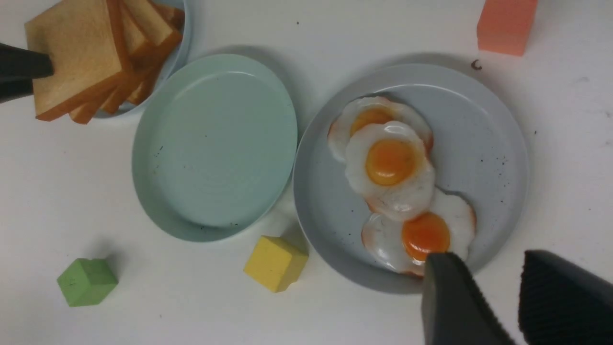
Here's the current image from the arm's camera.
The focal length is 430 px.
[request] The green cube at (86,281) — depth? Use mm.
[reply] 427 millimeters.
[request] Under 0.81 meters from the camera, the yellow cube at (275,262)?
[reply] Yes.
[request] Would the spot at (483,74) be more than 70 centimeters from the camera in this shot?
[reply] No.
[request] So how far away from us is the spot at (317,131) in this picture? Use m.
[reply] 0.389 meters.
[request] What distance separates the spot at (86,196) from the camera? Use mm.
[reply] 495 millimeters.
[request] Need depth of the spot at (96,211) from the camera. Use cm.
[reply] 48.6 centimeters.
